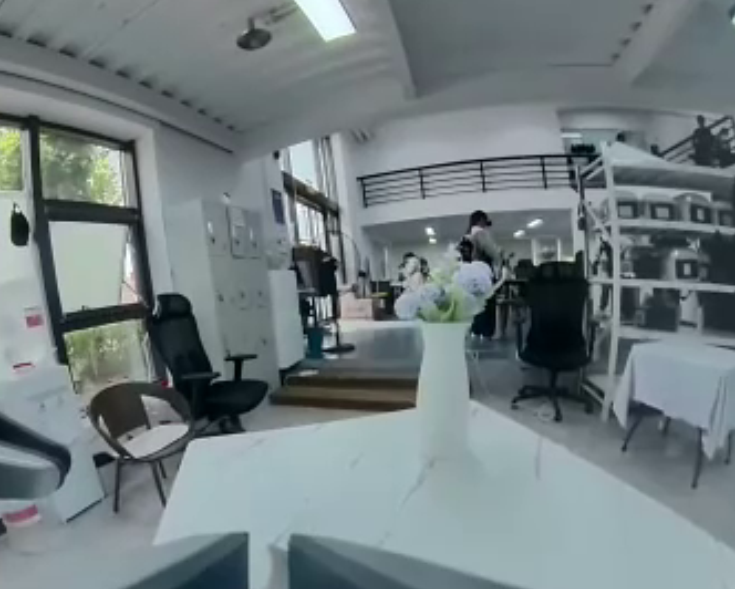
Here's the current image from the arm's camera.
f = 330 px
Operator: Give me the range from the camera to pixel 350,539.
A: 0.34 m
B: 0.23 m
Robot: A
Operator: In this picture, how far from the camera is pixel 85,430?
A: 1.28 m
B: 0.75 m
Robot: A
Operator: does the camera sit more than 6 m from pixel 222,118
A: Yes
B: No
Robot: B
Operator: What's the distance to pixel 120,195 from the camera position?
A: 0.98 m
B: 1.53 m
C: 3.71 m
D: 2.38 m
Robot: D
